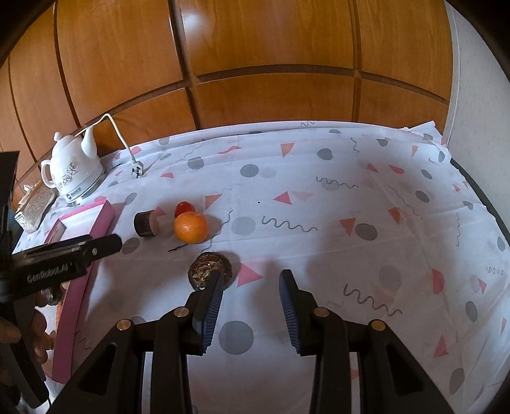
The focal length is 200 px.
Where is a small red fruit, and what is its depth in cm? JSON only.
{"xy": [184, 207], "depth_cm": 24.3}
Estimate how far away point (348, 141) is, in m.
0.309
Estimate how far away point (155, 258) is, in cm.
21.3
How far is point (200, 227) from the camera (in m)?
0.210
